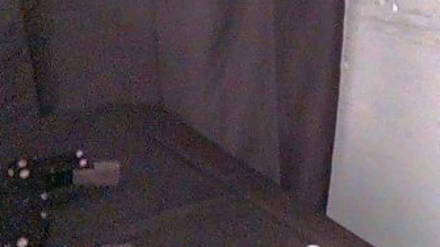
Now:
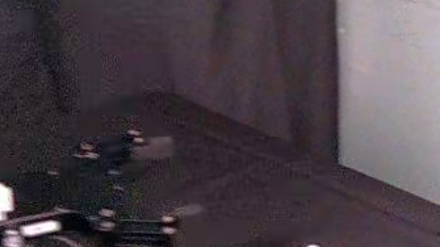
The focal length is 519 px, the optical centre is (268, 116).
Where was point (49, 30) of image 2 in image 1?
[37, 27]
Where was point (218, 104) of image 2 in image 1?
[207, 124]
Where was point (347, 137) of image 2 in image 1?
[338, 175]
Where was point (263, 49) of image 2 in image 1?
[260, 73]
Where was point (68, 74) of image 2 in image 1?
[52, 74]
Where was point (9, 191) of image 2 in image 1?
out of view
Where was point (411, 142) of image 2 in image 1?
[403, 191]
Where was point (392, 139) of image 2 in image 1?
[383, 185]
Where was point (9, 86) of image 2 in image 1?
out of view
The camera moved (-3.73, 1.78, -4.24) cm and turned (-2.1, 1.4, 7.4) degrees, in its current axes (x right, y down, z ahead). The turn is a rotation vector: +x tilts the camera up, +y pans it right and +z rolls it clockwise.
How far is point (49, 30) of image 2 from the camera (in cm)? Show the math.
Match in image 1: (37, 27)
Lens distortion: small
Without the rotation = (37, 27) rotated by (2.1, -1.4, -7.4) degrees = (9, 38)
Parallax in x = 9 − 49 = -40 px
Pixels from centre = 9 − 268 = -259 px
Depth = (focal length × move right − pixels from centre × move ahead) ÷ parallax = (519 × (-3.73) − (-259) × (-4.24)) ÷ (-40) = (-1935.87 − 1098.16) ÷ (-40) = -3034.03 ÷ (-40) = 75.9 cm
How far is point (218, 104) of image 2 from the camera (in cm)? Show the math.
Match in image 1: (207, 124)
Lens distortion: small
Without the rotation = (207, 124) rotated by (2.1, -1.4, -7.4) degrees = (194, 114)
Parallax in x = 194 − 218 = -24 px
Pixels from centre = 194 − 268 = -74 px
Depth = (focal length × move right − pixels from centre × move ahead) ÷ parallax = (519 × (-3.73) − (-74) × (-4.24)) ÷ (-24) = (-1935.87 − 313.76) ÷ (-24) = -2249.63 ÷ (-24) = 93.7 cm
